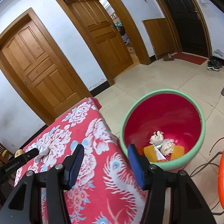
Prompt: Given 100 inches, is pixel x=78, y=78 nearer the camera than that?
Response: yes

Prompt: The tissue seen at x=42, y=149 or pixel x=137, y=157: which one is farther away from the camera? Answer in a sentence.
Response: Of the two, the tissue seen at x=42, y=149 and pixel x=137, y=157, the farther is the tissue seen at x=42, y=149.

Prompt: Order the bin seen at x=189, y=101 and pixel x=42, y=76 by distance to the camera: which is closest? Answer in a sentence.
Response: Of the bin seen at x=189, y=101 and pixel x=42, y=76, nearest the camera position is the bin seen at x=189, y=101.

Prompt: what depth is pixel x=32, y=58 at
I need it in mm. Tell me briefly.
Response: Measured from the camera, pixel x=32, y=58 is 1225 millimeters away.

